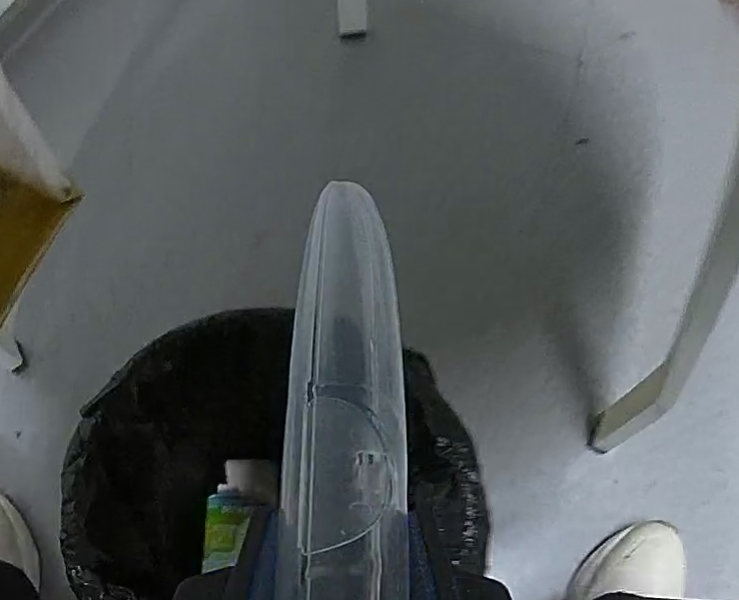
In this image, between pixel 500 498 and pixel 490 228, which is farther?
pixel 490 228

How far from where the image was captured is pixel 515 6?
0.91 meters

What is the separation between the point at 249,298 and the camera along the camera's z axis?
66.7cm

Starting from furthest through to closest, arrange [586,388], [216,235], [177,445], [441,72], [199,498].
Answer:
1. [441,72]
2. [216,235]
3. [586,388]
4. [199,498]
5. [177,445]

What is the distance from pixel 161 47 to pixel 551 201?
61.8 cm

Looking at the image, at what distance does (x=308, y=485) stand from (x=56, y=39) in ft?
3.46

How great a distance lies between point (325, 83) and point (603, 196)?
0.40 metres

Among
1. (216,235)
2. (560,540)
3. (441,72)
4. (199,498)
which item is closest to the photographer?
(199,498)

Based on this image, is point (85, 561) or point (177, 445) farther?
point (177, 445)

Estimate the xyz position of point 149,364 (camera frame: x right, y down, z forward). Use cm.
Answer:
(-13.9, 3.8, 37.1)

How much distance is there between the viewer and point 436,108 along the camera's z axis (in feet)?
2.60

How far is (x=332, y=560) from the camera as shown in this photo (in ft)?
0.35

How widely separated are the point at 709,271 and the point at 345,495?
26.5 centimetres

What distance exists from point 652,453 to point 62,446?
0.63 metres

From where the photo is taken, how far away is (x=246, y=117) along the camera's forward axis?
2.585 feet

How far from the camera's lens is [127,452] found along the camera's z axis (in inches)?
14.58

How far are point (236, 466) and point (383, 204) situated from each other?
0.35 meters

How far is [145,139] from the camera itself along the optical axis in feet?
2.55

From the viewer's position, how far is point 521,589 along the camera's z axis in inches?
20.86

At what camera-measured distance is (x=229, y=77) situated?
82.5cm

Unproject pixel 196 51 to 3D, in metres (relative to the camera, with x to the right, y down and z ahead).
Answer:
(-0.255, -0.381, 0.856)

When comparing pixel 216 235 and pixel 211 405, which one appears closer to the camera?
pixel 211 405

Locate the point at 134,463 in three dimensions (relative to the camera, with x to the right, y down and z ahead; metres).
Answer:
(-0.157, 0.106, 0.381)
